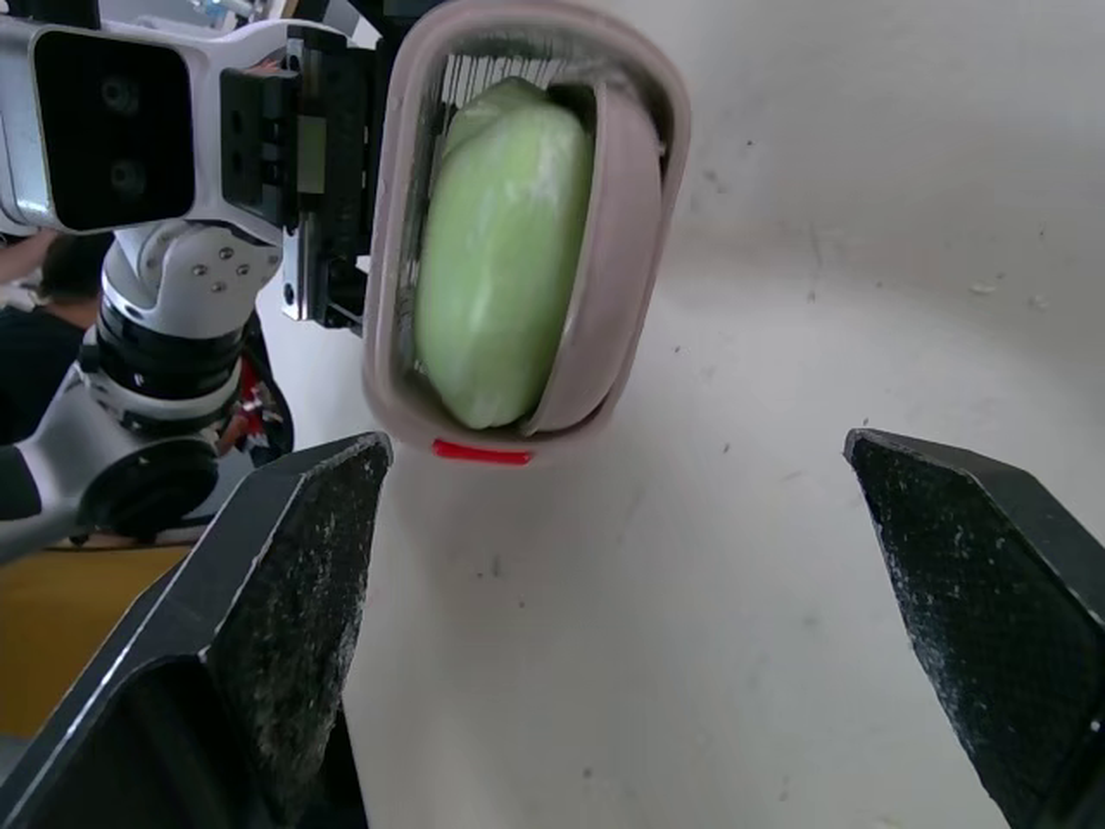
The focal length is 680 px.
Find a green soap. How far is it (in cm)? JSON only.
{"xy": [508, 206], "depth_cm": 9.0}
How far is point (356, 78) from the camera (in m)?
0.166
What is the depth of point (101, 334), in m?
0.285
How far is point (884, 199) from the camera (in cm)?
16.0
